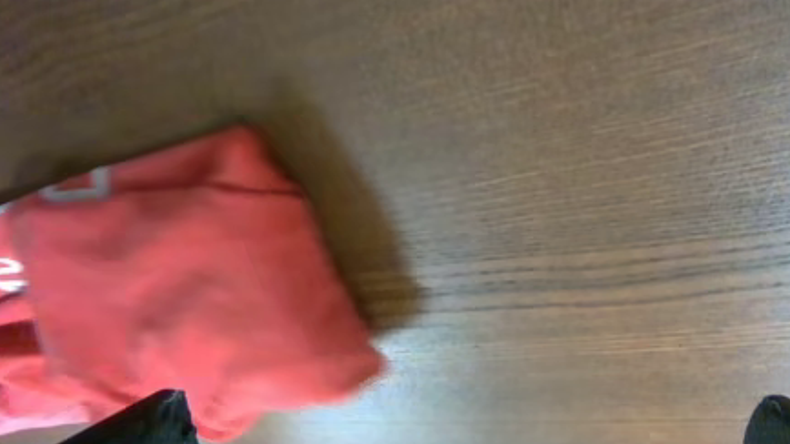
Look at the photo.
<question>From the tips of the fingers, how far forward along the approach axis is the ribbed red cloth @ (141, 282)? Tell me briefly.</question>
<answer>Close to 164 mm.</answer>
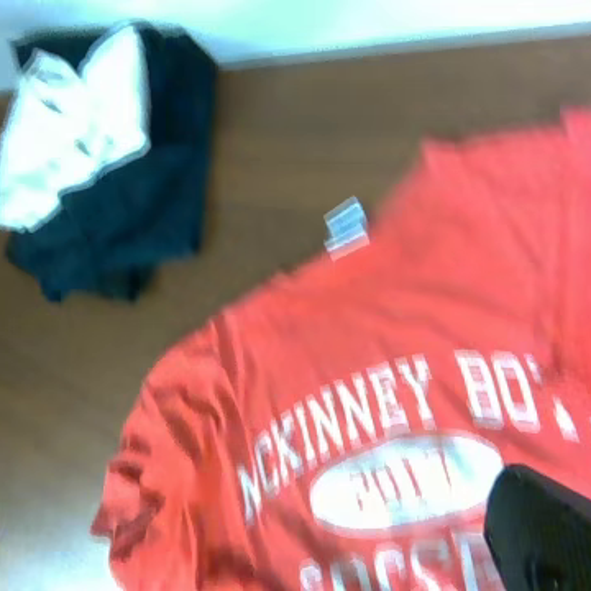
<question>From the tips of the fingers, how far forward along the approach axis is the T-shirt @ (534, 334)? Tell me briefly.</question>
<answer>Close to 241 mm.</answer>
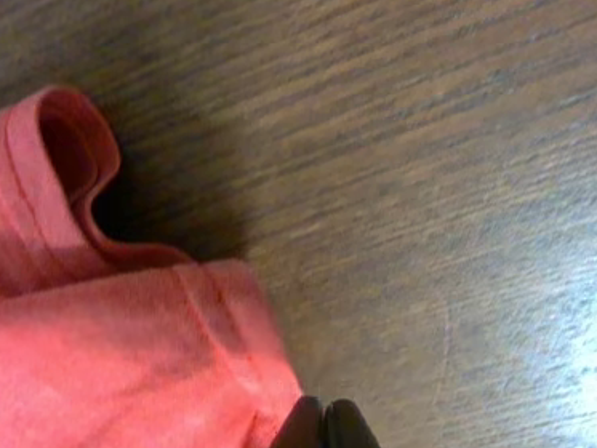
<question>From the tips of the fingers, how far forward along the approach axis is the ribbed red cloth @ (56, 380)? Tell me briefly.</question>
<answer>Close to 13 mm.</answer>
